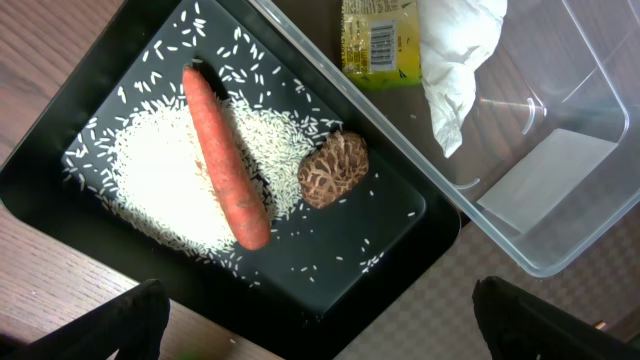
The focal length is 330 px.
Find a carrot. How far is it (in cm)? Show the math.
Location: (225, 159)
Edges: (184, 70), (259, 247)
Apparent size = √((259 − 184)² + (247 − 70)²) = 192 px
Real size ≈ 13.2 cm
Depth = focal length × real size / apparent size = 330 × 13.2 / 192 = 22.7 cm
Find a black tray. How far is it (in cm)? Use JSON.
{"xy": [401, 216], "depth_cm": 29.1}
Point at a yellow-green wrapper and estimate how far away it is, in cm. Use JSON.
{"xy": [380, 40], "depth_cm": 20.9}
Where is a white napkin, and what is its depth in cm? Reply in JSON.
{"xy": [455, 50], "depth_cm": 22.5}
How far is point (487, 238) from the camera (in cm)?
32.0
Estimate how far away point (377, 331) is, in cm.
33.4
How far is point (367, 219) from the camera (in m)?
0.285
